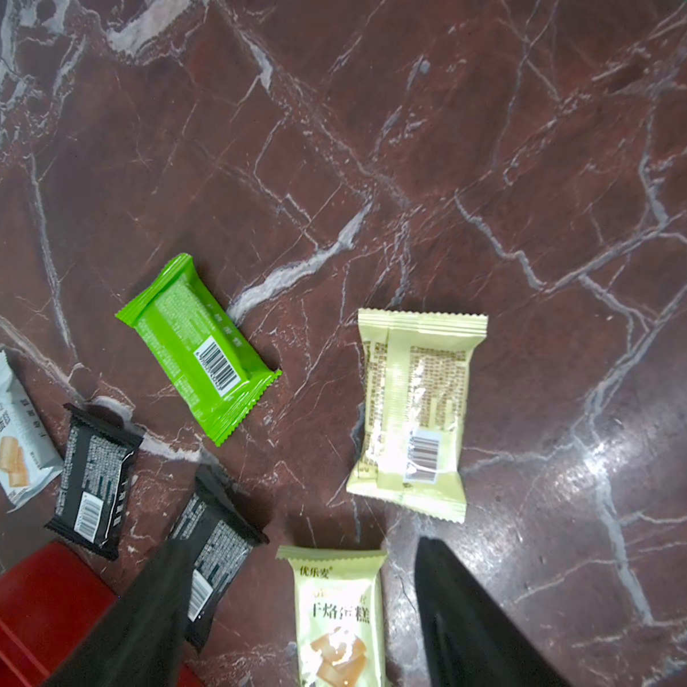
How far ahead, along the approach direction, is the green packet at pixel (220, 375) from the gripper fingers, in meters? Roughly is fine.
About 0.11 meters, forward only.

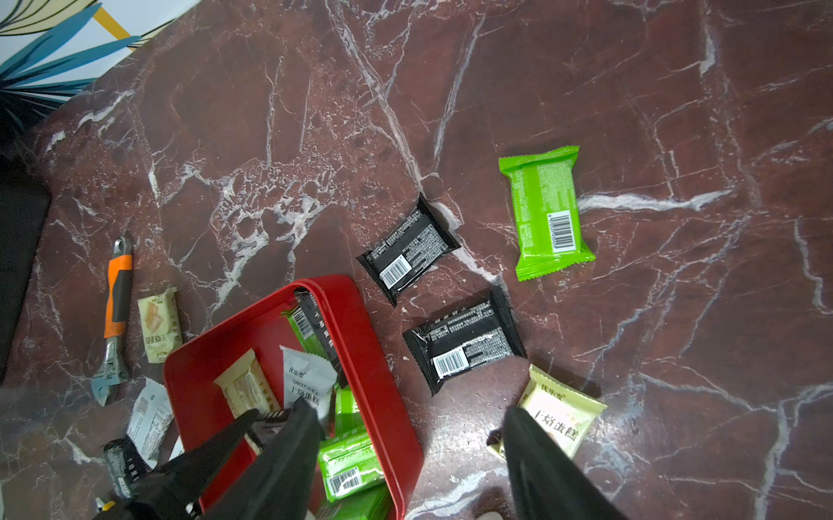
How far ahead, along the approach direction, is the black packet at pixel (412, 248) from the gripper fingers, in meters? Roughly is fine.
About 0.16 meters, forward only.

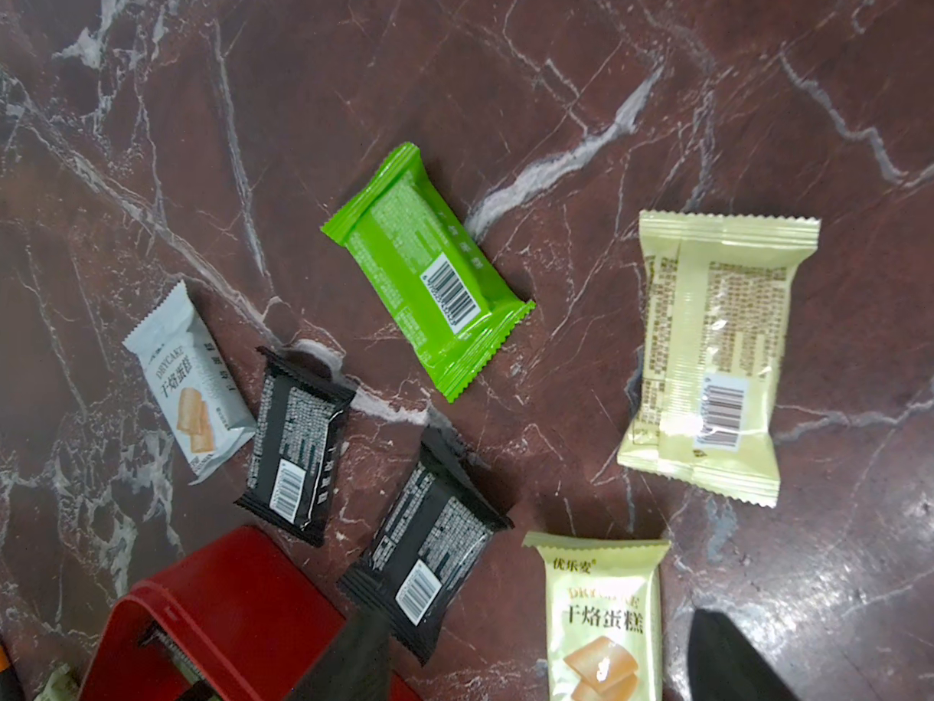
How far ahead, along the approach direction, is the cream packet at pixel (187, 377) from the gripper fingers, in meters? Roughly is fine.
About 0.16 meters, forward only.

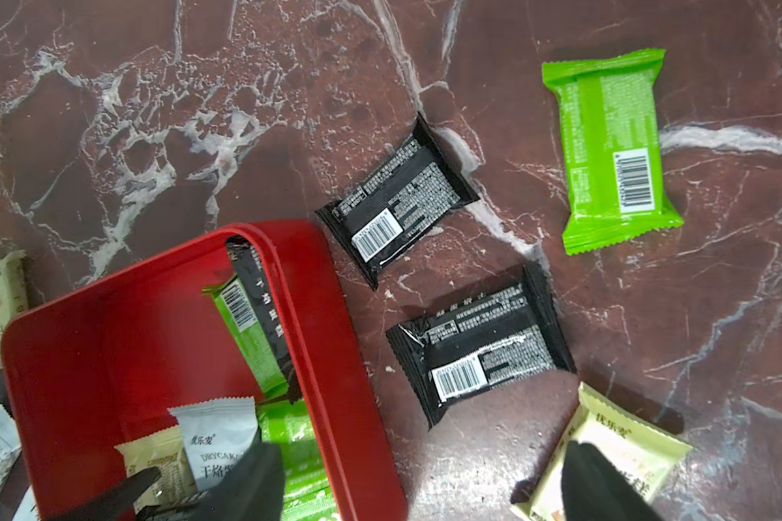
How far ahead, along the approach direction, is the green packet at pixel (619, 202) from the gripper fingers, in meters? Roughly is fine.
About 0.13 meters, forward only.

